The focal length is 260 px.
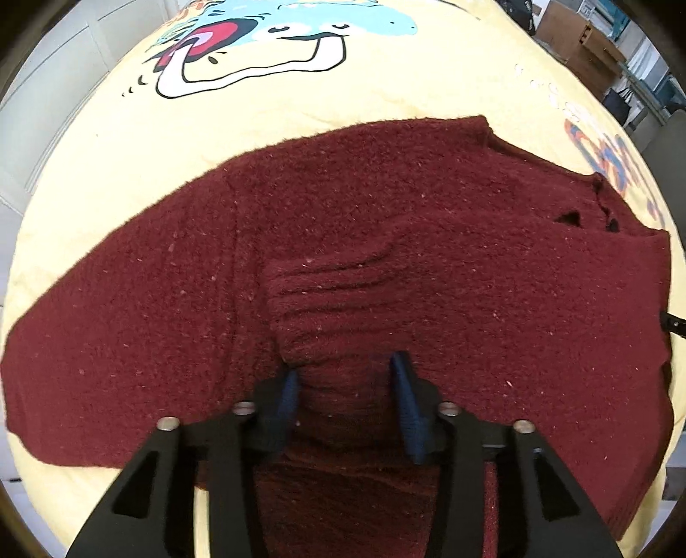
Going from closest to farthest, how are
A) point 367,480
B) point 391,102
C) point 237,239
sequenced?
1. point 367,480
2. point 237,239
3. point 391,102

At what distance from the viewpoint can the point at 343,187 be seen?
13.8cm

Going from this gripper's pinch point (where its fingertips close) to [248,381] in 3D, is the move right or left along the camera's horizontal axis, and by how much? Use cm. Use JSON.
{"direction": "left", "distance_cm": 4.8}

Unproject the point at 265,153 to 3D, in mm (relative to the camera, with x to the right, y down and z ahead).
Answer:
(-49, -82, 139)

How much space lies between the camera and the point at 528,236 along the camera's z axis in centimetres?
13.8

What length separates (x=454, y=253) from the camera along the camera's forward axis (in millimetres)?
132

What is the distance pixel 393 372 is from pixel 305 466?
65 mm

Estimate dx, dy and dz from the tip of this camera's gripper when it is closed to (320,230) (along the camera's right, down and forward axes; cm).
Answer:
(-1.3, -6.5, 0.3)

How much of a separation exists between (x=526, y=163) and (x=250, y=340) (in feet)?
0.783

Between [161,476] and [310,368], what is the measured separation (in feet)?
0.271

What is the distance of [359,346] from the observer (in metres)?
0.122

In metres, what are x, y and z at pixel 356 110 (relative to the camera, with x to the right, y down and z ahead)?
(0.008, -0.146, 0.180)

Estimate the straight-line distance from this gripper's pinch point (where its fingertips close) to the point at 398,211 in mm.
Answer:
82

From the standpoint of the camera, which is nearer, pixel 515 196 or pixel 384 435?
pixel 384 435

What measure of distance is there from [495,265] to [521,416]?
0.087 metres

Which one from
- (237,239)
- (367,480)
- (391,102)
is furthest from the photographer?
(391,102)

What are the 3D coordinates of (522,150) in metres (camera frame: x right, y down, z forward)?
(0.150, -0.118, 0.165)

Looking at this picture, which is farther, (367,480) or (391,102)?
(391,102)

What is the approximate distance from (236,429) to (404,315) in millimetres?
91

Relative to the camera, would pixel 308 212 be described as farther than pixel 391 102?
No

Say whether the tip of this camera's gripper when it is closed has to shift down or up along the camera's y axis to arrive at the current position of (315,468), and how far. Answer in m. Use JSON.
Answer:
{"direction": "down", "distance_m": 0.053}

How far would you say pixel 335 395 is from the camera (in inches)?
4.62

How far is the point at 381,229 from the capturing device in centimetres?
13.4

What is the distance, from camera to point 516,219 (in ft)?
0.461

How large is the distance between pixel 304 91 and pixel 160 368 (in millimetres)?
242

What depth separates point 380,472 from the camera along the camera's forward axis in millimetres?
106

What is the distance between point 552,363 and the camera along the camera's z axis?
11.9cm
